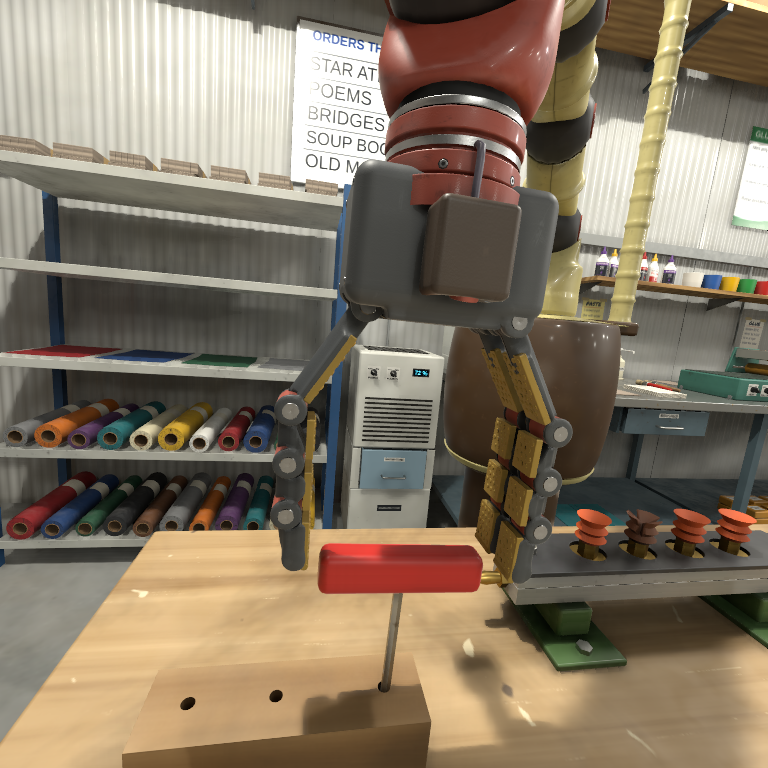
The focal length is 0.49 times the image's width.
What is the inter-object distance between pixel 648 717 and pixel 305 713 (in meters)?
0.23

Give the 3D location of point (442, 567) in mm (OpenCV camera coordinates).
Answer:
(31, 98, 210)

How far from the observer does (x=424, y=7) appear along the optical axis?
0.536 feet

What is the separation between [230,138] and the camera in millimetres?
1906

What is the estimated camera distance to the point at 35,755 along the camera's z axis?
212 millimetres

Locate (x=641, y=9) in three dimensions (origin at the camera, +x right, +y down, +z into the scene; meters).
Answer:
(1.182, -1.718, 1.803)

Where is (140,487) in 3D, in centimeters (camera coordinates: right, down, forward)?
(-116.6, 49.6, 188.3)

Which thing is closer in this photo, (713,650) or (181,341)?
(713,650)

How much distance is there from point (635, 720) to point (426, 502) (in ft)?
5.63

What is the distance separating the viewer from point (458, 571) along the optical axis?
21.2 cm

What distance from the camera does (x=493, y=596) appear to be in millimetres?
368

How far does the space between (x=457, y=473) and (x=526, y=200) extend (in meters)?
2.38

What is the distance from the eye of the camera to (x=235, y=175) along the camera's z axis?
1543mm

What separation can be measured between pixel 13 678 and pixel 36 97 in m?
2.26

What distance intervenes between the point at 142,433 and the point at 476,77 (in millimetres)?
1761

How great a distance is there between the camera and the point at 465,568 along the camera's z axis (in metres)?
0.21

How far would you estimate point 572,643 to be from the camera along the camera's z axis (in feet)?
1.03

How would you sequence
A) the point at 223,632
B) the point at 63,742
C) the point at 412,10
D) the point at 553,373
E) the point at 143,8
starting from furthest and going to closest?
the point at 143,8 > the point at 553,373 > the point at 223,632 > the point at 63,742 > the point at 412,10

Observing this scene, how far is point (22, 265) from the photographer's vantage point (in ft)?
4.54

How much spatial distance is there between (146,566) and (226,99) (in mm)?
2208

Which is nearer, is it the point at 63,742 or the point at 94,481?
the point at 63,742

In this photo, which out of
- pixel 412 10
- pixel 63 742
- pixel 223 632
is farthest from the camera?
pixel 223 632
